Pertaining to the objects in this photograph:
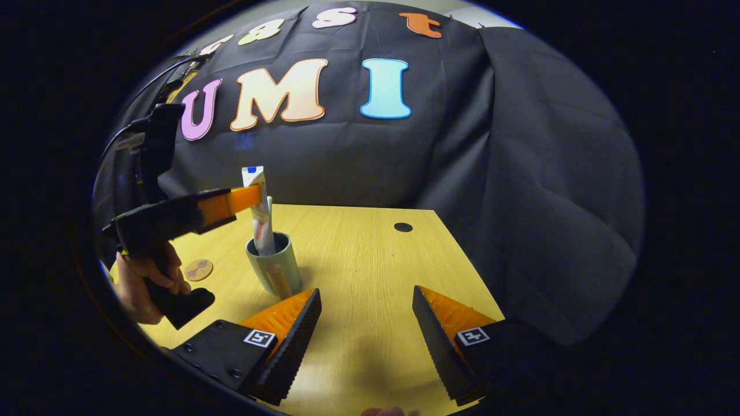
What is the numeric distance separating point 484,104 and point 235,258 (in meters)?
0.98

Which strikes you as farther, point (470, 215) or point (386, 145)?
point (470, 215)

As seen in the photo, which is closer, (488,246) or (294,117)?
(294,117)

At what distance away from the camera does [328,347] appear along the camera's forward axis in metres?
0.18

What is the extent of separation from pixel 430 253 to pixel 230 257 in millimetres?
474

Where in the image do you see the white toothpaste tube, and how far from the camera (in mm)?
(261, 213), 214 mm

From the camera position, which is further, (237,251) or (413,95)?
(413,95)

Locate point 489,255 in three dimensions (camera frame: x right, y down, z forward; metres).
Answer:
(0.504, 0.205, 0.647)

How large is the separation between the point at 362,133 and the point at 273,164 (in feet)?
1.08

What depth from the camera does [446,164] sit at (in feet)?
2.03

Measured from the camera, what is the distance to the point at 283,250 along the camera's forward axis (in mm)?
251

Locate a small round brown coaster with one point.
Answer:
(199, 270)

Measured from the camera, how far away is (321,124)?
20.50 inches

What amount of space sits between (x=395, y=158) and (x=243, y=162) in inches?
21.69

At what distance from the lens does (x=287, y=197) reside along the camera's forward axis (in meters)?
0.63

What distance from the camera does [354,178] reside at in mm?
612

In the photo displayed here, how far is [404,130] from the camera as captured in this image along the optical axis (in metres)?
0.55

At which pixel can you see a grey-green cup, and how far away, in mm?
(272, 267), 209 mm

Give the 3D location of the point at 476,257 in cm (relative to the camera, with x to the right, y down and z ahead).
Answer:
(48.6, 23.1, 72.9)

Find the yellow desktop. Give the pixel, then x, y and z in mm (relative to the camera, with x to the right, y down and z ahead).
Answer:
[358,260], at (-25, 113, 380)

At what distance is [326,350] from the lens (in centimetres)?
17.7
